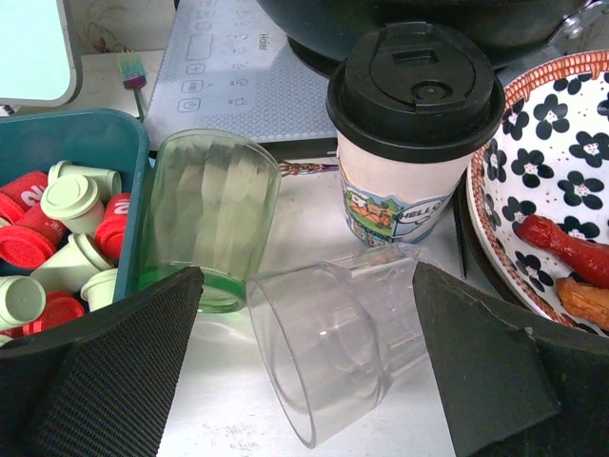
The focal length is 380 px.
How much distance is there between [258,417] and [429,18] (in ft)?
0.768

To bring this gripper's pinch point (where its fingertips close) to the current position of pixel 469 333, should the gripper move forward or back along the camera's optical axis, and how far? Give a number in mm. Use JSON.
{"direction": "back", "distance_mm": 51}

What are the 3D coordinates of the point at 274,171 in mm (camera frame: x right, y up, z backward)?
(-20, 37, -234)

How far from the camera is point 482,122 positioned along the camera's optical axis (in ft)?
0.579

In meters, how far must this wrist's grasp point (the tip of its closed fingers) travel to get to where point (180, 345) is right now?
0.048

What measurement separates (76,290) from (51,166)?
0.114m

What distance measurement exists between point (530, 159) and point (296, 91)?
6.87 inches

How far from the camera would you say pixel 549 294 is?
0.662ft

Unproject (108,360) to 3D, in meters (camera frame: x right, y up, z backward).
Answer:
(-0.045, -0.029, -0.083)

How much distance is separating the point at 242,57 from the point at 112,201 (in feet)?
0.549

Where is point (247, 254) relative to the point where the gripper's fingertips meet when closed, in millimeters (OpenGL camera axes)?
(-28, 5, -62)

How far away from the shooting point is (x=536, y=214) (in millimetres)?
216

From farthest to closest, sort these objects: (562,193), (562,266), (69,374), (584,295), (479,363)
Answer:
(562,193), (562,266), (584,295), (479,363), (69,374)

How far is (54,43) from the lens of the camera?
279 millimetres

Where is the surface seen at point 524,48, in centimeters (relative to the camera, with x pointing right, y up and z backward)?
(13.0, 10.9, -22.1)

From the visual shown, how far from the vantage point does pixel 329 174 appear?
0.297m

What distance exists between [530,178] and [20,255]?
1.116ft

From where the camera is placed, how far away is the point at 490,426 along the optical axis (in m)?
0.087

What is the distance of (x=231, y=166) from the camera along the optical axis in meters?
0.217

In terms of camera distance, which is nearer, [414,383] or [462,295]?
[462,295]

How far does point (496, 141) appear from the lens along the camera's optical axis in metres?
0.231

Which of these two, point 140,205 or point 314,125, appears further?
point 314,125

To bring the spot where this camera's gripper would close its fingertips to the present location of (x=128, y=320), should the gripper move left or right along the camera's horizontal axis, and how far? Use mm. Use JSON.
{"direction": "left", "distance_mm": 39}

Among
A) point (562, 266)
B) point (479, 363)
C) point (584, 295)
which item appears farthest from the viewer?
point (562, 266)

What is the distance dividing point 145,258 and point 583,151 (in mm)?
281

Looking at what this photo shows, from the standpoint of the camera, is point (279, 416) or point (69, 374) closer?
point (69, 374)

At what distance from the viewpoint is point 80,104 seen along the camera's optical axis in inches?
14.80
